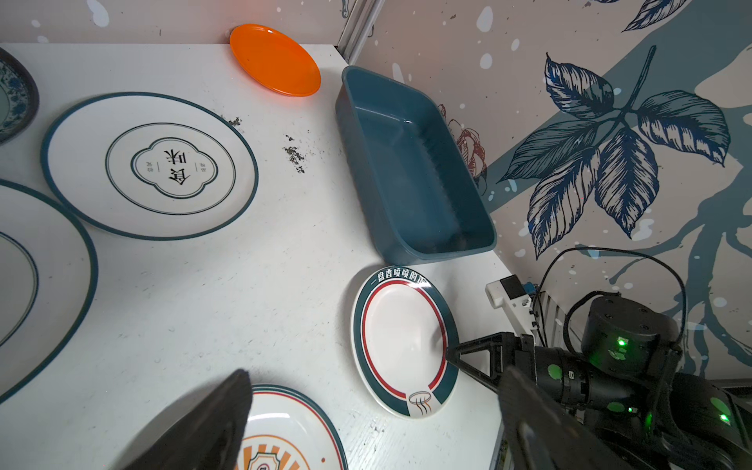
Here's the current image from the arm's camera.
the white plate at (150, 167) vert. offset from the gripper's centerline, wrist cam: 14 mm up
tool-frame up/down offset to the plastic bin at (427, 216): 118 mm down
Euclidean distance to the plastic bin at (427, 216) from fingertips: 430 mm
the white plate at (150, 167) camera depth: 291 mm
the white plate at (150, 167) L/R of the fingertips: Left
